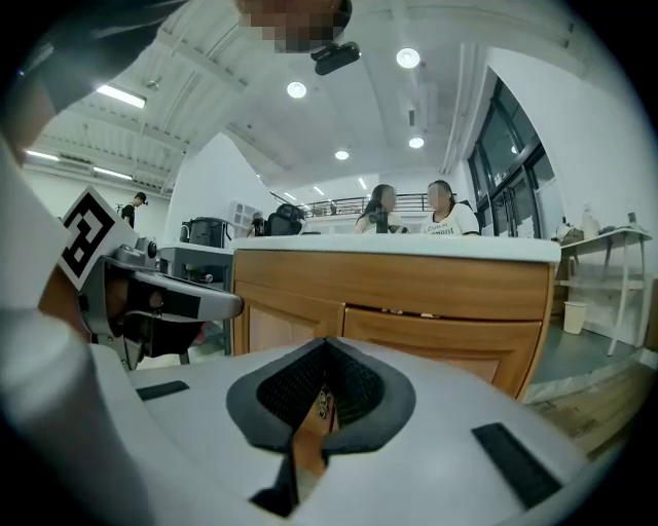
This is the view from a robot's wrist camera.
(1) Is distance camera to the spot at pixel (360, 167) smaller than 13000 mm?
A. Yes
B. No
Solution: A
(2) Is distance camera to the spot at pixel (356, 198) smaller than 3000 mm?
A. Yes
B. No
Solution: B
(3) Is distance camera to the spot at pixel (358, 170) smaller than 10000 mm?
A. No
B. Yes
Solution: B
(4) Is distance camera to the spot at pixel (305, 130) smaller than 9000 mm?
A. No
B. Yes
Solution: B
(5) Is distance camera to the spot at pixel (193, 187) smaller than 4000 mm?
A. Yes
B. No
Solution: A
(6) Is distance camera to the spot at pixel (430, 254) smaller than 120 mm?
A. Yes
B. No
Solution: B
